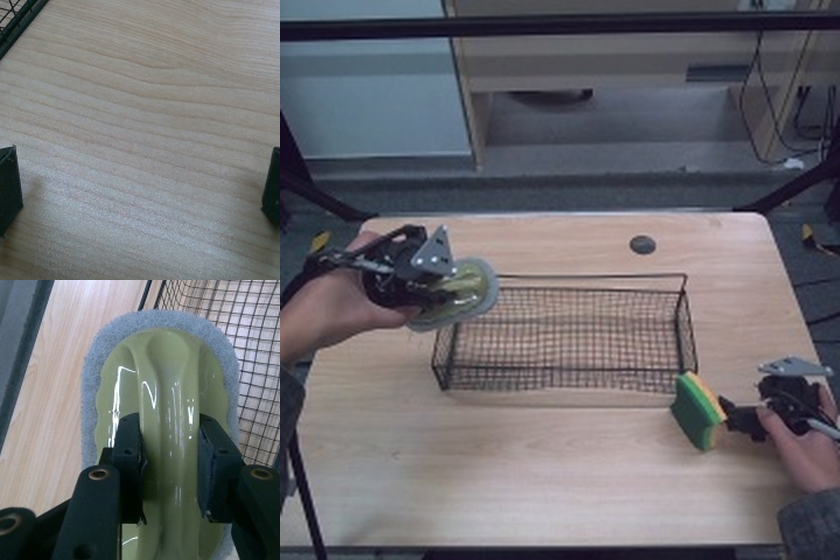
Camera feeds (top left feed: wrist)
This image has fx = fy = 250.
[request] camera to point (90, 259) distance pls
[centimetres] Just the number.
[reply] 8.7
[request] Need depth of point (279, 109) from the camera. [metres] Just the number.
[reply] 0.120
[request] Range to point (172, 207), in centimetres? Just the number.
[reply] 9.7
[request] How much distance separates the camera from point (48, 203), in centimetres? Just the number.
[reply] 9.4
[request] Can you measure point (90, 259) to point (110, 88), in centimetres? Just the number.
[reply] 7.4
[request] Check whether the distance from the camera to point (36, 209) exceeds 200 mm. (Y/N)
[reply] N.
